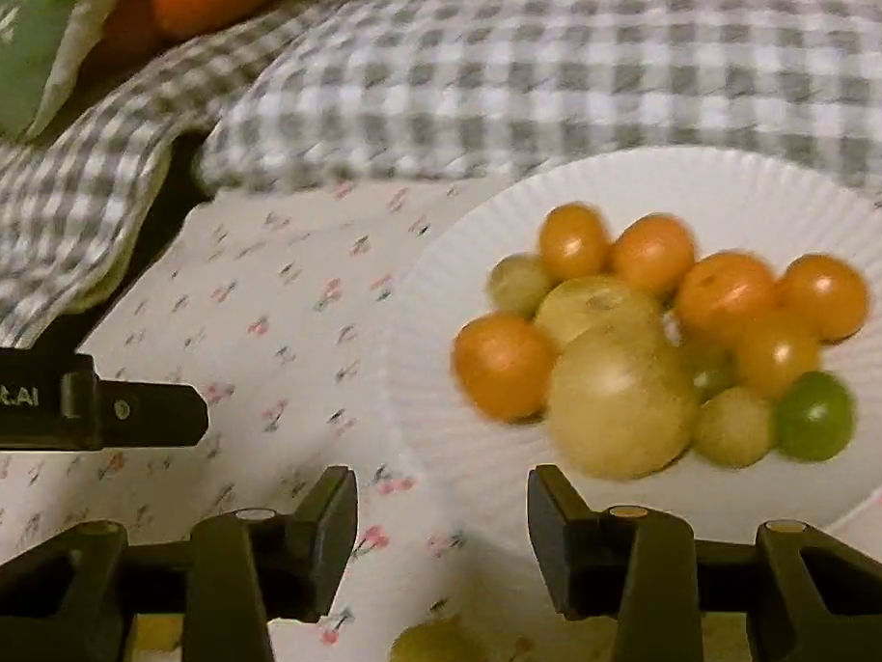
[request] After img = np.fliplr(img), which side of the stray small yellow-green fruit seen at (x=433, y=648) is the big yellow fruit seen at (x=620, y=404) on, right or left?
A. left
B. right
[reply] A
[request] If a robot wrongly reported which side of the big yellow fruit seen at (x=620, y=404) the stray small yellow-green fruit seen at (x=433, y=648) is on, what did it report, left or right?
A. right
B. left
[reply] A
